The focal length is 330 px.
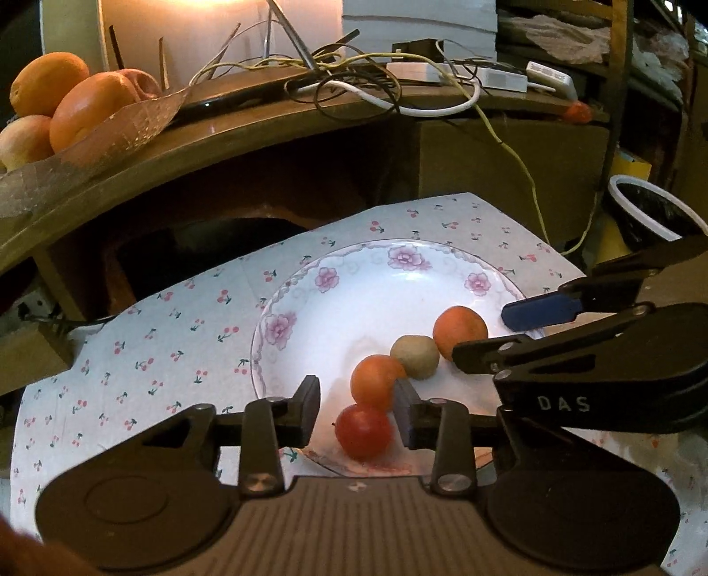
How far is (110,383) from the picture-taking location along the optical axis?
20.7 centimetres

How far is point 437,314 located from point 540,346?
0.400 ft

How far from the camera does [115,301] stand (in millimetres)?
275

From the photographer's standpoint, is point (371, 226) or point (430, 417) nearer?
point (430, 417)

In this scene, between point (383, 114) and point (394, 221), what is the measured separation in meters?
0.10

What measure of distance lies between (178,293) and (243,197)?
0.387 feet

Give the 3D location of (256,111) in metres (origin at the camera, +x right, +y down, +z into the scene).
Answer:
(-0.092, -0.181, 0.256)

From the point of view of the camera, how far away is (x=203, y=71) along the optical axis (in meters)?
0.35

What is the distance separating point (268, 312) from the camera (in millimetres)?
208

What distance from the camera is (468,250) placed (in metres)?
0.29

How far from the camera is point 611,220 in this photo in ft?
1.45

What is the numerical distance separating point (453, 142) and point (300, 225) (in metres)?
0.19

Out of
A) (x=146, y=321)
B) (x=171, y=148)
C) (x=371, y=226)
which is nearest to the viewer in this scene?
(x=171, y=148)

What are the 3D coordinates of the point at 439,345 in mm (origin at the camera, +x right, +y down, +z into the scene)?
(49, 23, 190)

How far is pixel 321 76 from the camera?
33.4 cm

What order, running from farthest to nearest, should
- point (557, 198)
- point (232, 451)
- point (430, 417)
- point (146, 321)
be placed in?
point (557, 198) → point (146, 321) → point (232, 451) → point (430, 417)

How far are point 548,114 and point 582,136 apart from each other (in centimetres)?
8.9

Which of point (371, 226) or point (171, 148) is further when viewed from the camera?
point (371, 226)

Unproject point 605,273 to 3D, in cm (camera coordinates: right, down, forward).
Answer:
(13.2, -1.8, 13.8)

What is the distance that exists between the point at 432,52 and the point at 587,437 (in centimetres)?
49.3

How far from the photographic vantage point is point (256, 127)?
0.732ft

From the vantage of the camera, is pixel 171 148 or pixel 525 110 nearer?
pixel 171 148

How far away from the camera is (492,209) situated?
336 millimetres
